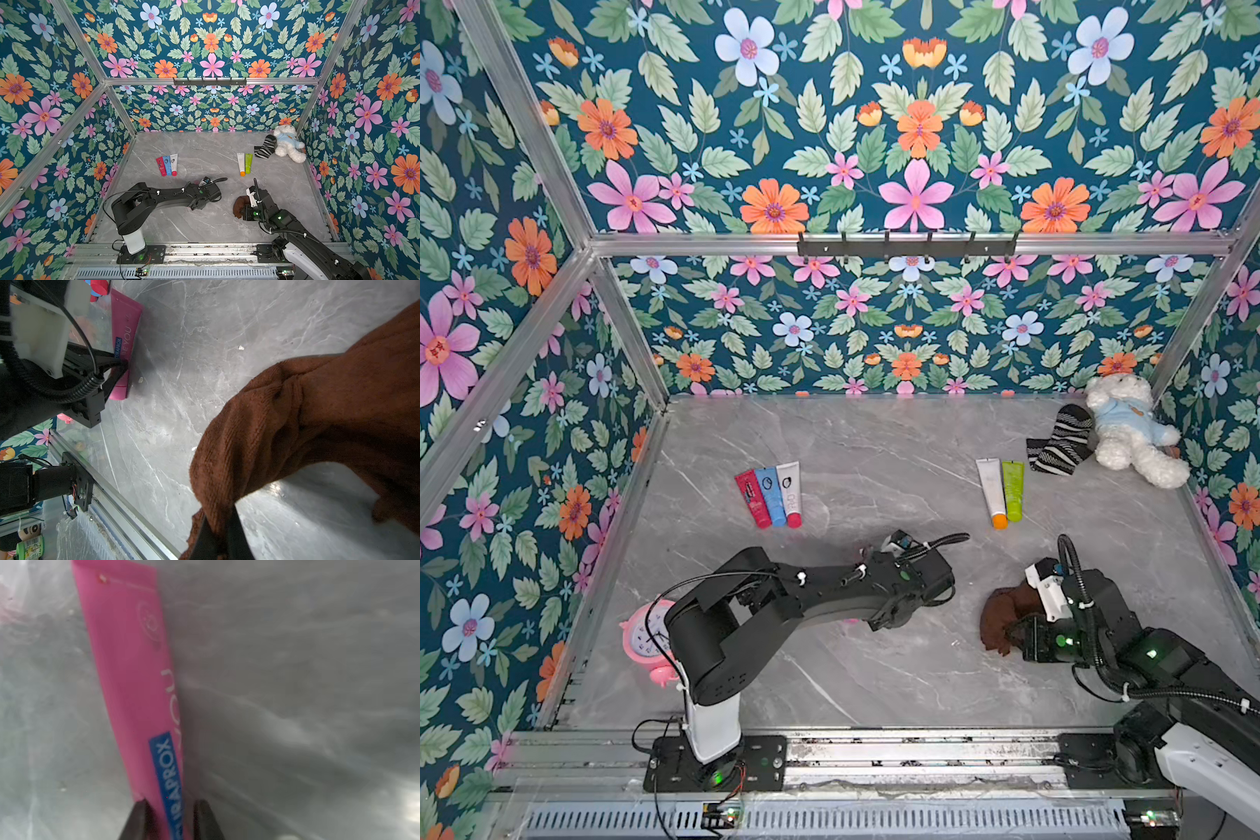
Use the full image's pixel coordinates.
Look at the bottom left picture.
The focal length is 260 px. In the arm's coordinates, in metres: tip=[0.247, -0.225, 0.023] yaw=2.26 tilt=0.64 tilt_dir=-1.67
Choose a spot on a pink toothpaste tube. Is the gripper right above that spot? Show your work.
Pink toothpaste tube: pixel (130, 659)
Going straight down, the gripper lands at: (176, 813)
Gap right in the picture ≈ -0.009 m
Gap up in the picture ≈ 0.054 m
Picture right, in the arm's axes = (cos(yaw), sin(yaw)) = (cos(2.26), sin(2.26)) = (-0.636, 0.772)
Picture up, in the arm's axes = (-sin(yaw), cos(yaw)) = (-0.772, -0.636)
Move = gap right × picture right + gap up × picture up = -0.009 × (-0.636, 0.772) + 0.054 × (-0.772, -0.636) = (-0.036, -0.041) m
Target = tip + move = (0.247, -0.225) + (-0.036, -0.041) = (0.211, -0.266) m
Length of the move = √((-0.036)² + (-0.041)²) = 0.055 m
Lined up (within 0.02 m)? 0.055 ≥ 0.02, so no
